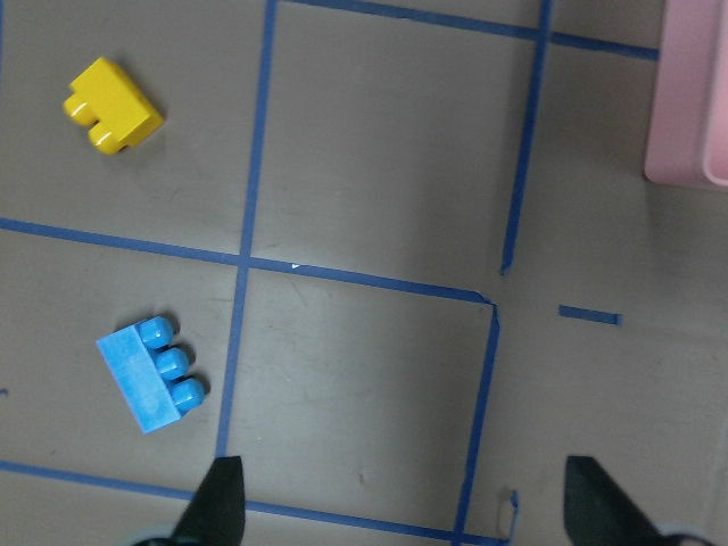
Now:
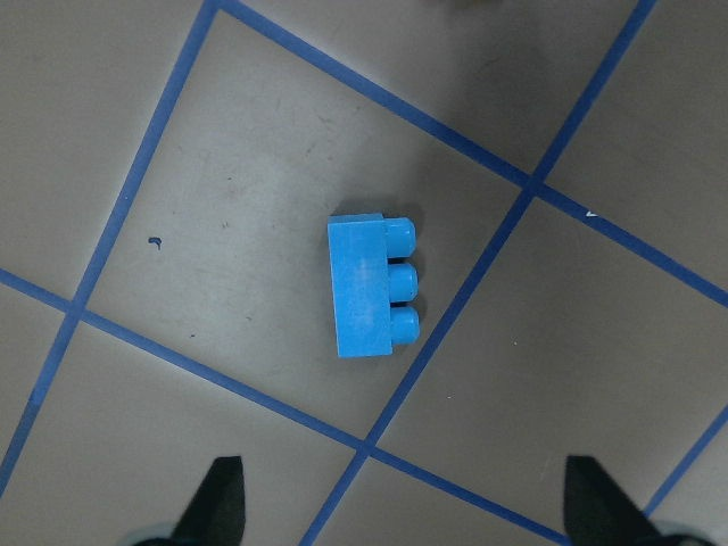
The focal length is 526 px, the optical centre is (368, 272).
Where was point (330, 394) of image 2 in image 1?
[166, 465]
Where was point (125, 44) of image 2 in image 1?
out of view
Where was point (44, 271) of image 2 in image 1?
out of view
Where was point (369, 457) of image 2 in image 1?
hidden
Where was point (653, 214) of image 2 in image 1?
[341, 249]
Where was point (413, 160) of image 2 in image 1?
[153, 275]
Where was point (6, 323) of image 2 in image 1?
out of view
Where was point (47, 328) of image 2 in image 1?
out of view
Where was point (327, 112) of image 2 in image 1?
[79, 265]
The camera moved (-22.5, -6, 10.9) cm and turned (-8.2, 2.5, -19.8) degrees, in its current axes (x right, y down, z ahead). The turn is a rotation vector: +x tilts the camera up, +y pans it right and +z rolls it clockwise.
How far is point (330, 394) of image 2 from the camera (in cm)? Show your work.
Match in image 1: (166, 465)
Lens distortion: small
Without the rotation = (166, 465) rotated by (8.2, -2.5, 19.8) degrees = (106, 306)
Parallax in x = 106 - 330 = -224 px
Pixels from centre = 106 - 368 = -262 px
Depth = (focal length × move right - pixels from centre × move ahead) / parallax = (526 × (-22.5) - (-262) × 10.9) / (-224) = (-11835 - (-2855.8)) / (-224) = -8979.2 / (-224) = 40.1 cm
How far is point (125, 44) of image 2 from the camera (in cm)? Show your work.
Match in image 1: out of view, so can't triangulate
Estimated depth ≈ 32.8 cm
